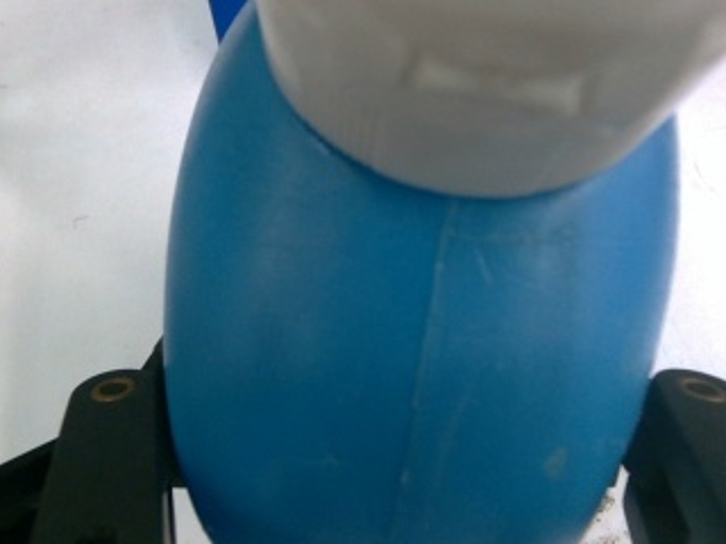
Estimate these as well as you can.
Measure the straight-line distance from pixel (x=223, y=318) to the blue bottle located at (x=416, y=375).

I'd say 25 mm.

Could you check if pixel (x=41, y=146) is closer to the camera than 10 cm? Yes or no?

No.

